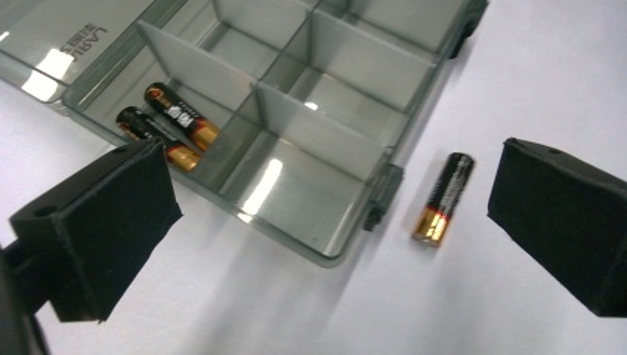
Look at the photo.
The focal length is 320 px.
Can I get the width of the battery near [434, 221] (mm)? Reply in plain English. Somewhere near 13 mm.
What's the distance from my viewpoint to the battery near [434, 221] (mm)? Reply in plain English. That's 150 mm.
